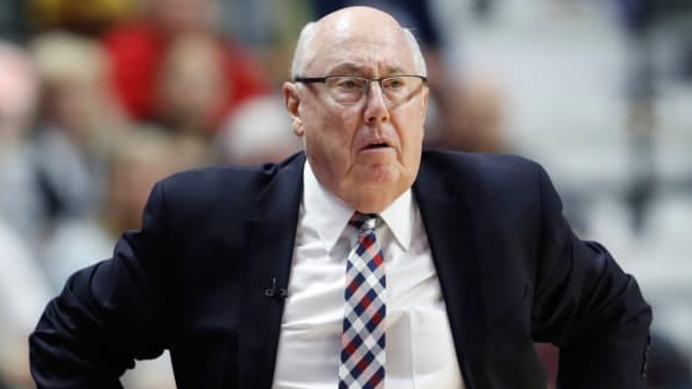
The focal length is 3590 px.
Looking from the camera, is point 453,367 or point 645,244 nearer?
point 453,367

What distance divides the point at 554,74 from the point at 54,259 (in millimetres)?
4789

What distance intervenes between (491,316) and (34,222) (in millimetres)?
6765

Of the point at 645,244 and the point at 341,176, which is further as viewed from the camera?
the point at 645,244

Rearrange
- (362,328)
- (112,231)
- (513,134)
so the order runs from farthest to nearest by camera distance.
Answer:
(513,134) → (112,231) → (362,328)

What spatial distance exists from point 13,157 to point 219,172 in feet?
21.2

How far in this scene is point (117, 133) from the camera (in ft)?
51.0

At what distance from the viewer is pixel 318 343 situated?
827cm

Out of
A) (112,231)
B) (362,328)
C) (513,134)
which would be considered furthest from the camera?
(513,134)

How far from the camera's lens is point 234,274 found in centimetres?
833

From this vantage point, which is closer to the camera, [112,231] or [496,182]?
[496,182]

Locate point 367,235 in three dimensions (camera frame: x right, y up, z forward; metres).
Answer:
(0.05, -0.10, 8.47)

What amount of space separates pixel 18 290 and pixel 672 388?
2695mm

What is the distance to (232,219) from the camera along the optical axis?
8.41 meters

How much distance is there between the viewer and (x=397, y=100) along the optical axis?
8281 mm

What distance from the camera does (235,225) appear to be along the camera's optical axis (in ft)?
27.6

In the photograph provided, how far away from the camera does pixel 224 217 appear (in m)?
8.42

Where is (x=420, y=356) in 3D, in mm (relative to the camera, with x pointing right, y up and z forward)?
(171, -373, 8266)

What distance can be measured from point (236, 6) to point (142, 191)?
407 cm

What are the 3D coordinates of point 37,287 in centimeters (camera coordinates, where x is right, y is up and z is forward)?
(-119, -36, 1378)

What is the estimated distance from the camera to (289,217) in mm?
8492

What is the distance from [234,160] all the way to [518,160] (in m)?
6.71

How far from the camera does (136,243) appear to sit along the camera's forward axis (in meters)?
8.38
